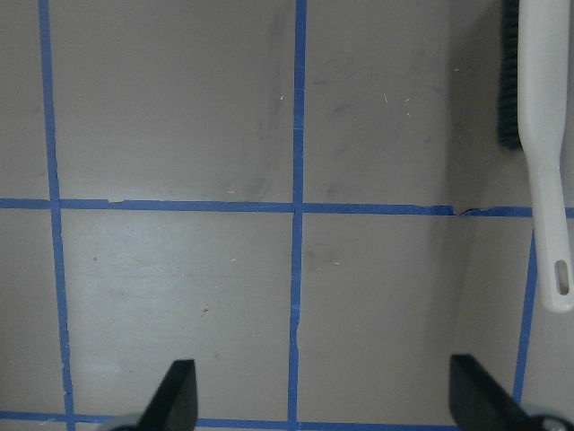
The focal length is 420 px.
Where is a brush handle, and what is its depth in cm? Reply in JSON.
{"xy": [551, 231], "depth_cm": 33.6}
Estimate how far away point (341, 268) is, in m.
0.423
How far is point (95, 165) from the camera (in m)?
0.411
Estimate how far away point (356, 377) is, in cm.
44.2
